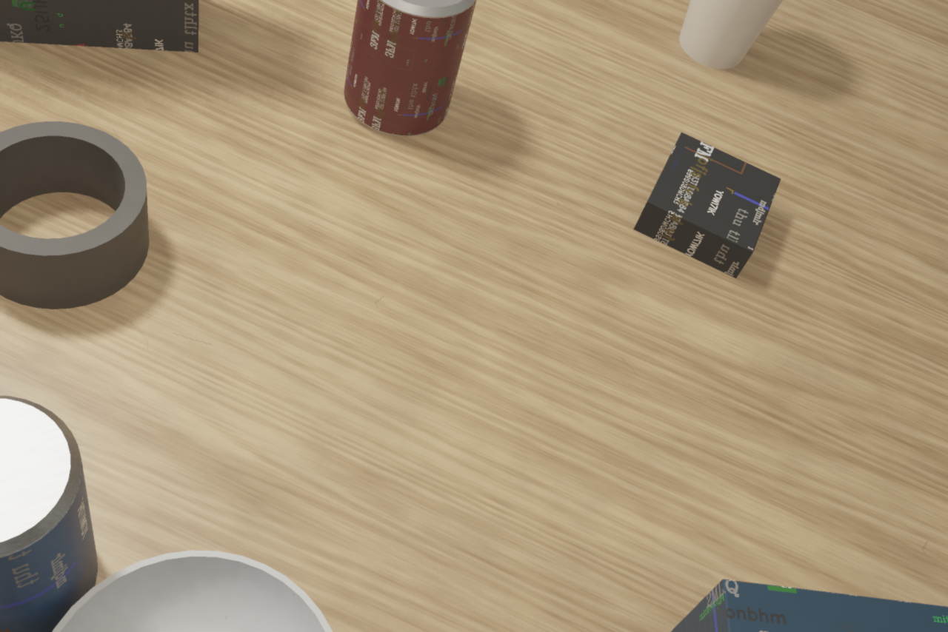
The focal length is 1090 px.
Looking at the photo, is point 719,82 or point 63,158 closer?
point 63,158

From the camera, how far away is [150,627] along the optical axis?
19.94 inches

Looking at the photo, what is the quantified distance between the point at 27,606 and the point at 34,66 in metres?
0.394

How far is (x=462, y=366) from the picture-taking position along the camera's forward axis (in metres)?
0.642

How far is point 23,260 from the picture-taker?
57.3 centimetres

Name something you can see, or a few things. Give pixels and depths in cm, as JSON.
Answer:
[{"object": "box", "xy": [709, 205], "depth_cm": 72.5}]

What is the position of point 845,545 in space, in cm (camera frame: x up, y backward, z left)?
(-13.2, -62.5, -21.4)

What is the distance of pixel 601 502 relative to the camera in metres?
0.608

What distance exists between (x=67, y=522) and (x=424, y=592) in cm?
19.1

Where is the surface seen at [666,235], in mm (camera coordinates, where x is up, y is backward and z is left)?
(54, -729, -130)

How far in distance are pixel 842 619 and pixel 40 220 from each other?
491 mm

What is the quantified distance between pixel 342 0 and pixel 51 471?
0.490 meters

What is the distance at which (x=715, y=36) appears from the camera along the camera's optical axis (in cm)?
83.7

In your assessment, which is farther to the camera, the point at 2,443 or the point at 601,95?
the point at 601,95

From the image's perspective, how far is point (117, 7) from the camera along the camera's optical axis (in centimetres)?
71.0

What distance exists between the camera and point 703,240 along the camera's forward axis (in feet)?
2.359

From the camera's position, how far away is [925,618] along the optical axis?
52.3 centimetres

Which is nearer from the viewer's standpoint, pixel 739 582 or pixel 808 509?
pixel 739 582
